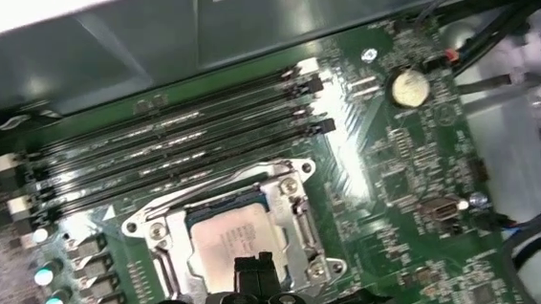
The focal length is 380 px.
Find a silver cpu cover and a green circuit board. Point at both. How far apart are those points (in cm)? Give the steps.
Silver cpu cover: at (202, 226), depth ~ 18.6 cm
Green circuit board: at (389, 162), depth ~ 20.4 cm
Offset in the image plane ~ 10.4 cm
Depth offset = 20.4 - 18.6 = 1.8 cm
Total distance = sqrt(offset in the image plane**2 + depth offset**2) = sqrt(10.4**2 + 1.8**2) = 10.6 cm
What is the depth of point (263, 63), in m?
0.197
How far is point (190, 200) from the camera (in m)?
0.191
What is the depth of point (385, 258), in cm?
20.3
